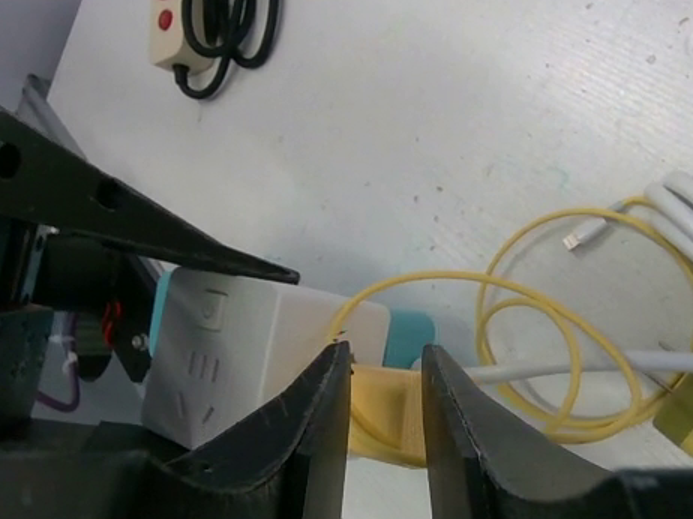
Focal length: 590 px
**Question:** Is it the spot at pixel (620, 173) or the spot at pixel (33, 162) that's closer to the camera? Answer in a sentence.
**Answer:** Measured from the camera, the closer of the spot at pixel (620, 173) and the spot at pixel (33, 162) is the spot at pixel (33, 162).

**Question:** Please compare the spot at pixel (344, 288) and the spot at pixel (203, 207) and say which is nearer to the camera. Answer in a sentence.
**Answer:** Measured from the camera, the closer of the spot at pixel (344, 288) and the spot at pixel (203, 207) is the spot at pixel (344, 288).

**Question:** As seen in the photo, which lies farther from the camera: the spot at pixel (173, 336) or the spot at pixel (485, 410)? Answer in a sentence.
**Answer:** Between the spot at pixel (173, 336) and the spot at pixel (485, 410), the one lying at greater depth is the spot at pixel (173, 336).

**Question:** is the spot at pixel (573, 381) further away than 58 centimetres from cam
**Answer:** No.

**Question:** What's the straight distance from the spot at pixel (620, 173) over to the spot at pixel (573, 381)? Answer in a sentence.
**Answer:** The direct distance between the spot at pixel (620, 173) and the spot at pixel (573, 381) works out to 9.5 centimetres.

